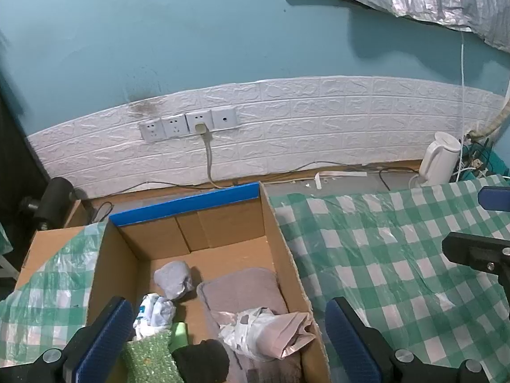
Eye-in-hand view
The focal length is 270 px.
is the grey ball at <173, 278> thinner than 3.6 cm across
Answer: No.
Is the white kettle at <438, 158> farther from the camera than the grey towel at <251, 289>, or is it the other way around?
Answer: The white kettle.
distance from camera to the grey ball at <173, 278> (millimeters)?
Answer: About 361 mm.
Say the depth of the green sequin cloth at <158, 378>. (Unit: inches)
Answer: About 10.7 in.
